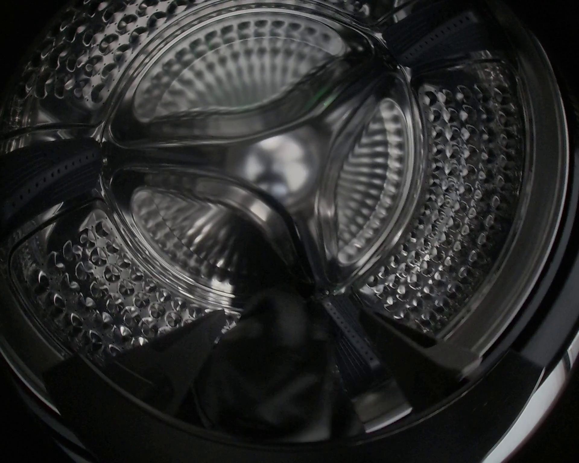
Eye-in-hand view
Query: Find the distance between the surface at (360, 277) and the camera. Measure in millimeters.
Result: Roughly 274 millimeters
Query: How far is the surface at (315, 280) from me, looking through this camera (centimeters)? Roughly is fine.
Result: Roughly 25 centimeters
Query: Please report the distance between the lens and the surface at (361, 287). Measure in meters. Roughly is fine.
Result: Roughly 0.27 meters
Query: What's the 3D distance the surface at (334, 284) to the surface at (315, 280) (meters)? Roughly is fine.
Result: Roughly 0.05 meters
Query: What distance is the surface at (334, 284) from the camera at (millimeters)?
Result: Roughly 273 millimeters
